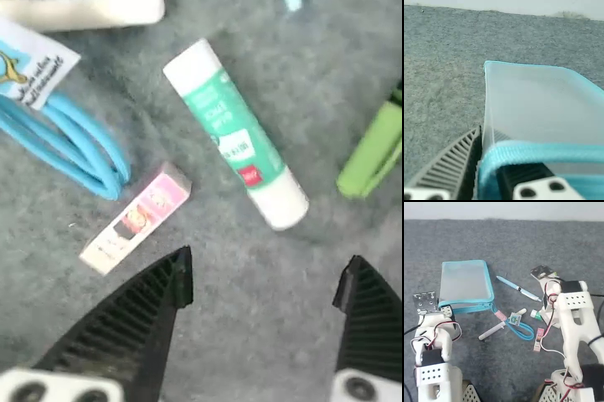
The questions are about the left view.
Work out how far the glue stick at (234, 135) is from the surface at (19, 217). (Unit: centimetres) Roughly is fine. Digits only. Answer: 11
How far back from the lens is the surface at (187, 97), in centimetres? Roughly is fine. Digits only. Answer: 14
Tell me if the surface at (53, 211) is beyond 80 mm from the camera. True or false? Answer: True.
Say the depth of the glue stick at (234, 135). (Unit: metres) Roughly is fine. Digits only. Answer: 0.15
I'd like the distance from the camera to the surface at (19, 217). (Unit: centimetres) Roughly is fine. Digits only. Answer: 19
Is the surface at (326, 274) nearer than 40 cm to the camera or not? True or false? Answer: True.
